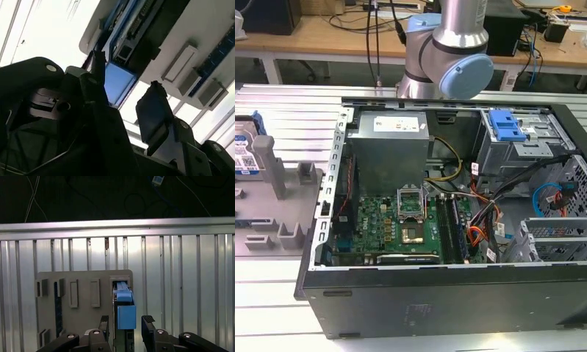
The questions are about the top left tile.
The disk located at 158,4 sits 14.1 centimeters from the camera.
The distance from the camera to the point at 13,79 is 8.7 centimeters.
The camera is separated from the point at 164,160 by 10.8 centimeters.
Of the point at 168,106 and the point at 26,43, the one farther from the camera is the point at 26,43.
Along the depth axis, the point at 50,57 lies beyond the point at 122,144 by 23.7 centimeters.
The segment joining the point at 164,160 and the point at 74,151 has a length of 4.7 centimeters.
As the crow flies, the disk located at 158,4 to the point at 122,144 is 9.3 centimeters.
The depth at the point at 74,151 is 7.9 centimeters.
